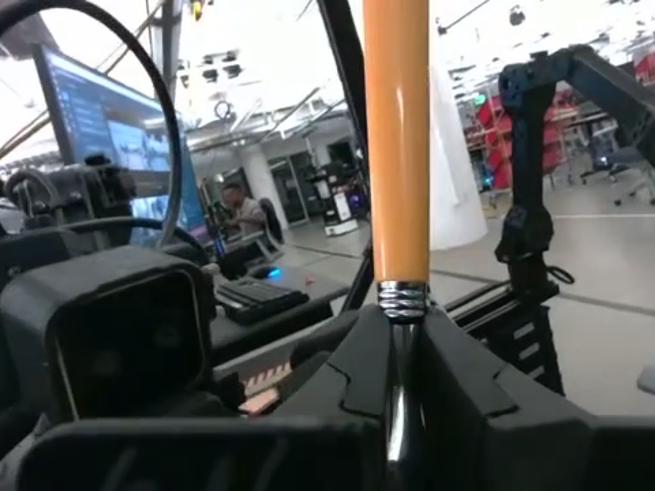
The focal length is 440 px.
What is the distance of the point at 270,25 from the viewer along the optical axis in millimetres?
5416

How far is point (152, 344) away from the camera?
6.11 inches

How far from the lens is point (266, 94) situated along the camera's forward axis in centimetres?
553.4

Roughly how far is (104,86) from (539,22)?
5792 millimetres

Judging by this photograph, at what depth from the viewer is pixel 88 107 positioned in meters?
0.859

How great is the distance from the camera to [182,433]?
3.5 centimetres

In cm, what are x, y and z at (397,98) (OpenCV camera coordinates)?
(1.5, -3.1, 9.2)

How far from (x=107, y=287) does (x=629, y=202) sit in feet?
16.900

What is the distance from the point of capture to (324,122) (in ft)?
18.418

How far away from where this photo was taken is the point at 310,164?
18.401ft

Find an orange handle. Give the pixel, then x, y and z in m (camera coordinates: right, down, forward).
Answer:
(399,137), at (0.015, -0.023, 0.093)

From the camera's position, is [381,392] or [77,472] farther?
[381,392]

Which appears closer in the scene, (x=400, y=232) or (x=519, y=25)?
(x=400, y=232)

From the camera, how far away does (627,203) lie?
13.748 ft

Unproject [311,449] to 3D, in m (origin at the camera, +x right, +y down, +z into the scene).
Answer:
(-0.001, 0.016, 0.035)

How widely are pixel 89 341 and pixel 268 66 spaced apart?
5836 millimetres

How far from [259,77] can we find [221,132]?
0.830 meters

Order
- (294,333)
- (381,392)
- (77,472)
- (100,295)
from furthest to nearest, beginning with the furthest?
(294,333)
(100,295)
(381,392)
(77,472)
